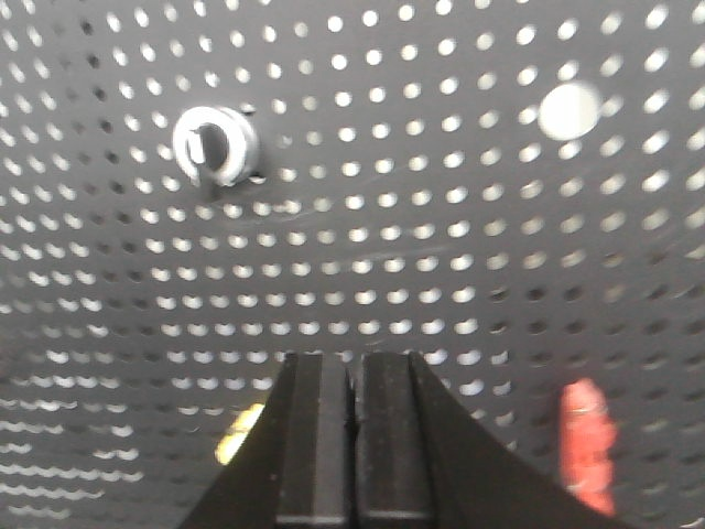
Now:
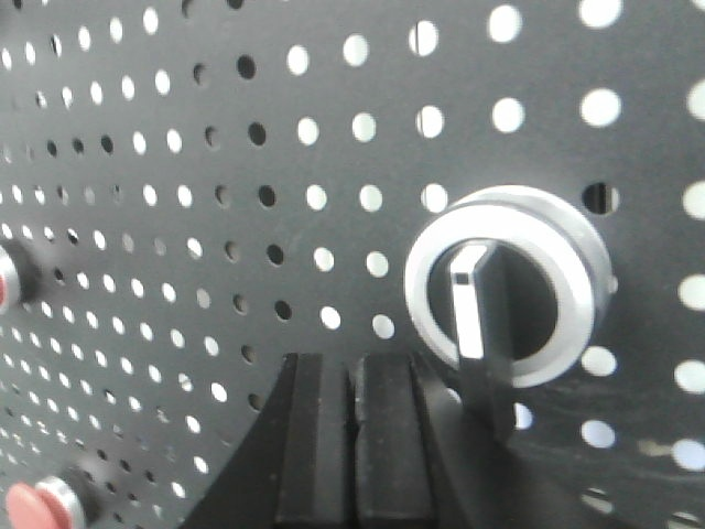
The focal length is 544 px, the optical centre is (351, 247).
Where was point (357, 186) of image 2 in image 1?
[151, 111]
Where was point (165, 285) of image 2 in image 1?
[36, 190]
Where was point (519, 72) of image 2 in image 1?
[217, 50]
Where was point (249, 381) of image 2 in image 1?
[97, 241]
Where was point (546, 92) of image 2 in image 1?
[229, 59]
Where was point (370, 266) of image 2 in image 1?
[162, 153]
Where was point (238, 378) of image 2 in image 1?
[90, 241]
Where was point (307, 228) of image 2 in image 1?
[126, 138]
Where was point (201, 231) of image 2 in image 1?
[60, 150]
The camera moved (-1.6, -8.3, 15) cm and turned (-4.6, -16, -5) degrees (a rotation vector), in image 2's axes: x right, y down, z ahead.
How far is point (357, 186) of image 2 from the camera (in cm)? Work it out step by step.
Match in image 1: (151, 111)
Lens distortion: small
Corrected for the turn = (151, 111) rotated by (4.6, 16, 5) degrees = (322, 63)
Parallax in y = 63 - 186 = -123 px
Pixels from centre = 63 - 247 = -184 px
Depth = (focal length · move down - pixels from centre · move ahead) / parallax = (544 · (-8.3) - (-184) · 15) / (-123) = (-4515.2 - (-2760)) / (-123) = -1755.2 / (-123) = 14.3 cm
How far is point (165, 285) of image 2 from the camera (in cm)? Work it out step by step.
Match in image 1: (36, 190)
Lens distortion: small
Corrected for the turn = (36, 190) rotated by (4.6, 16, 5) degrees = (219, 135)
Parallax in y = 135 - 285 = -150 px
Pixels from centre = 135 - 247 = -112 px
Depth = (focal length · move down - pixels from centre · move ahead) / parallax = (544 · (-8.3) - (-112) · 15) / (-150) = (-4515.2 - (-1680)) / (-150) = -2835.2 / (-150) = 18.9 cm
